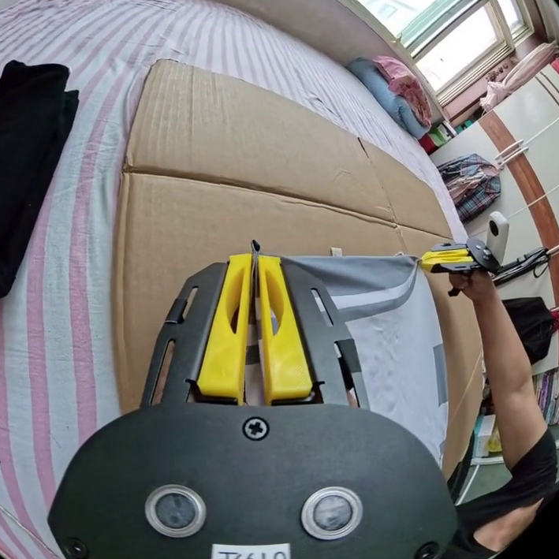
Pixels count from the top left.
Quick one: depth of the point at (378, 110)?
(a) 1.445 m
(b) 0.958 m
b
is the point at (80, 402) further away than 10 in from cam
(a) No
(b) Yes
a
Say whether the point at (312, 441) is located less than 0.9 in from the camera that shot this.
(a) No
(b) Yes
a
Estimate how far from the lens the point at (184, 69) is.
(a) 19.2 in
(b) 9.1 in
b
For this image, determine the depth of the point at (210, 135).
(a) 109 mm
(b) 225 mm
b
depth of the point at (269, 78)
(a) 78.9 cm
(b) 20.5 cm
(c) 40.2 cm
c
